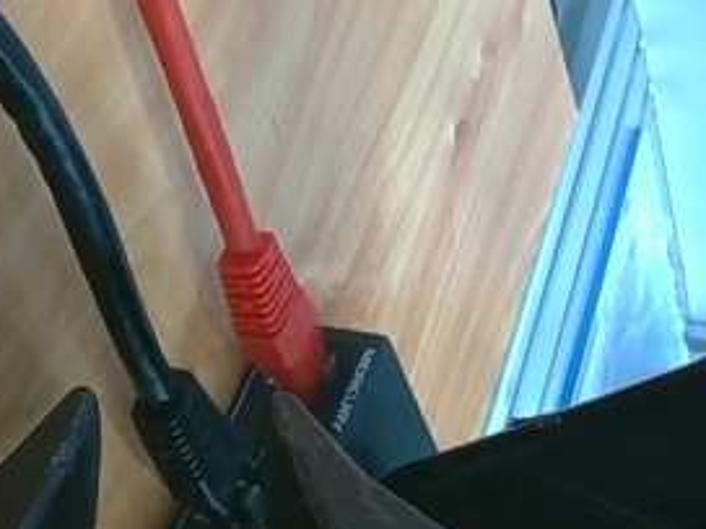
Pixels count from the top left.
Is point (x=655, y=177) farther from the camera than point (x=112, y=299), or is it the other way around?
point (x=655, y=177)
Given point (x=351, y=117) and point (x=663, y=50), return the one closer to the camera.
point (x=351, y=117)
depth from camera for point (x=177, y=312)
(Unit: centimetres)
17.5 cm
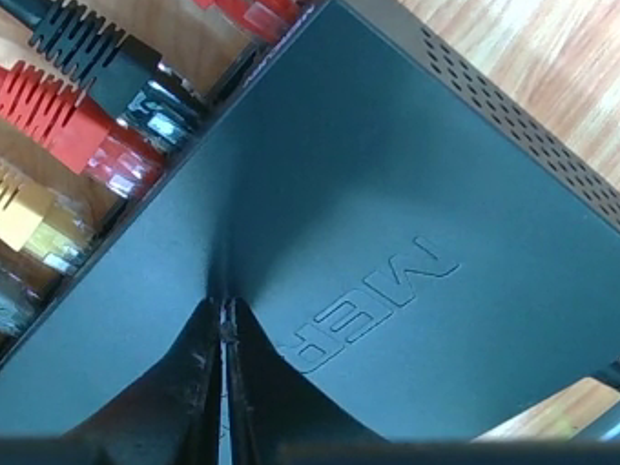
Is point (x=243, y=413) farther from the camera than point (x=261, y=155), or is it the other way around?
point (x=261, y=155)
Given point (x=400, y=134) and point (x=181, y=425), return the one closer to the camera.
point (x=181, y=425)
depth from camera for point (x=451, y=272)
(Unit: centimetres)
14.1 cm
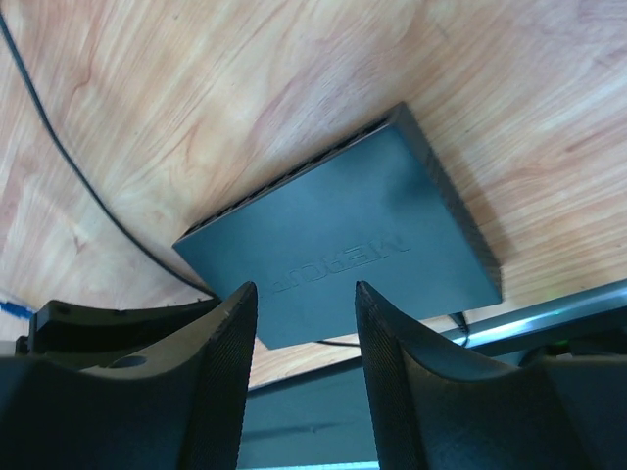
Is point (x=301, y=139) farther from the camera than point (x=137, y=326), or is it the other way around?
point (x=137, y=326)
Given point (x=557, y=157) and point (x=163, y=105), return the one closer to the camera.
point (x=557, y=157)
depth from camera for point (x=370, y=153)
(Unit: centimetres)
15.1 cm
